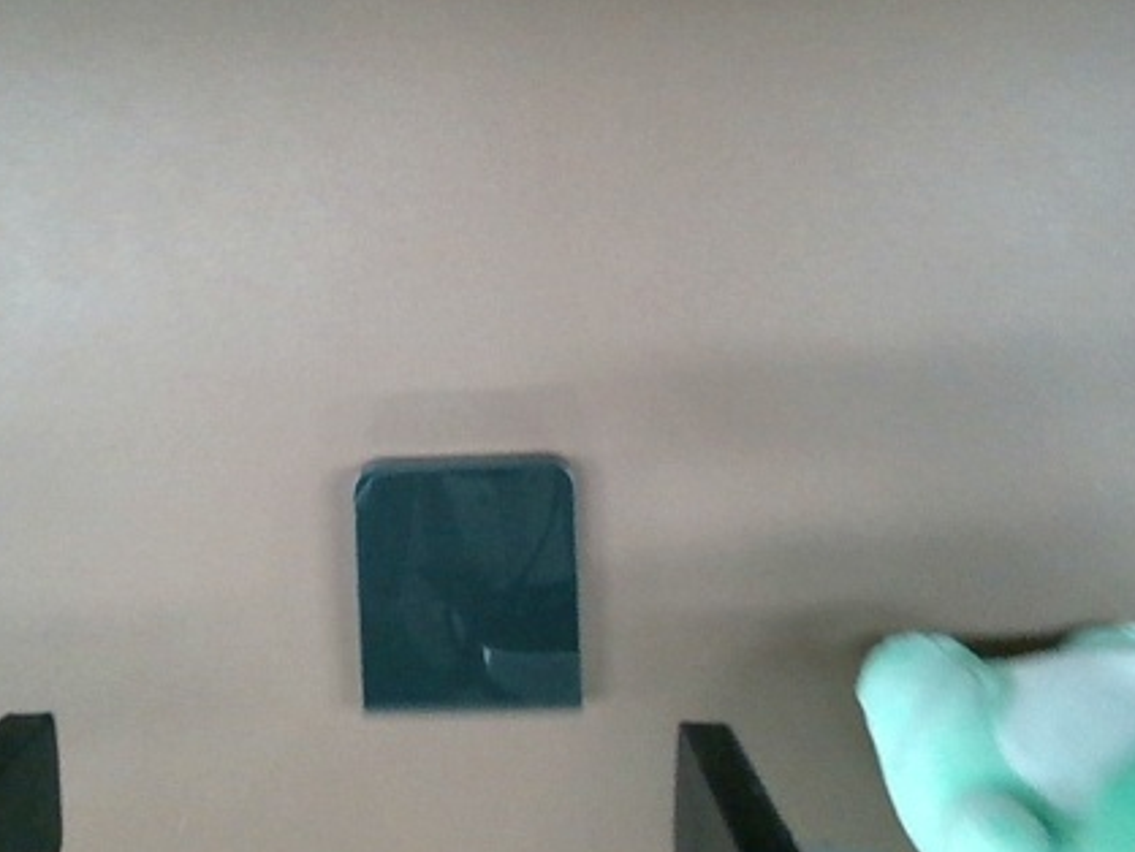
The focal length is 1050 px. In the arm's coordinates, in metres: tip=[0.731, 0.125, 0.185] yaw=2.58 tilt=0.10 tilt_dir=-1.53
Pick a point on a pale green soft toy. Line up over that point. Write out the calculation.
Pale green soft toy: at (1111, 774)
Where the gripper would land: (442, 526)
Error right in the image ~ 0.156 m
Error up in the image ~ -0.036 m
Image right, in the arm's axes = (cos(yaw), sin(yaw)) = (cos(2.58), sin(2.58)) = (-0.846, 0.533)
Image up, in the arm's axes = (-sin(yaw), cos(yaw)) = (-0.533, -0.846)
Move = error right * image right + error up * image up = 0.156 * (-0.846, 0.533) + (-0.036) * (-0.533, -0.846) = (-0.113, 0.114) m
Target = tip + move = (0.731, 0.125) + (-0.113, 0.114) = (0.618, 0.239) m
Length of the move = sqrt((-0.113)**2 + 0.114**2) = 0.161 m
Already lined up (within 0.02 m)? 0.161 >= 0.02, so no
